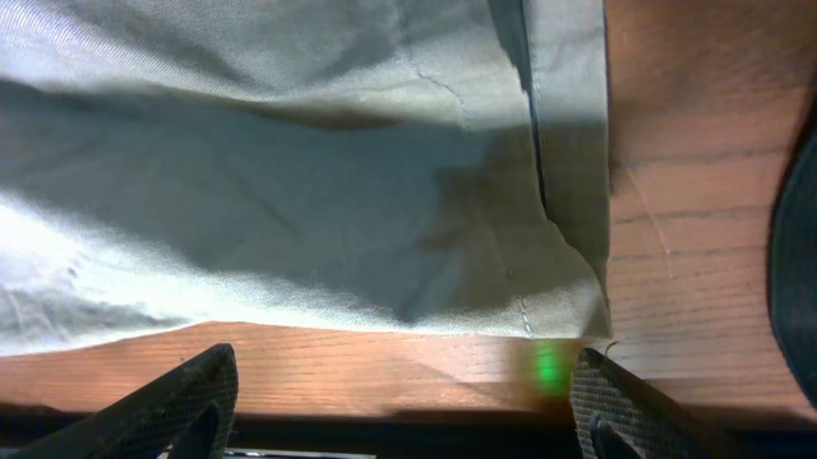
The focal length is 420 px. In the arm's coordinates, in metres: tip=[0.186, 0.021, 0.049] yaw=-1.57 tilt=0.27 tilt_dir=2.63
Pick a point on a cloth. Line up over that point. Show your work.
Cloth: at (282, 160)
Spot straight below the gripper: (425, 245)
Offset right in the image ≈ -0.049 m
Offset up in the image ≈ 0.020 m
Image right, in the arm's axes = (cos(yaw), sin(yaw)) = (cos(-1.57), sin(-1.57)) = (0.001, -1.000)
Image up, in the arm's axes = (-sin(yaw), cos(yaw)) = (1.000, 0.001)
Move = offset right × image right + offset up × image up = -0.049 × (0.001, -1.000) + 0.020 × (1.000, 0.001) = (0.020, 0.049) m
New position = tip + move = (0.186, 0.021) + (0.020, 0.049) = (0.206, 0.070) m
Distance to move = √(0.020² + 0.049²) = 0.053 m
Lined up already (within 0.02 m)? 0.053 ≥ 0.02, so no
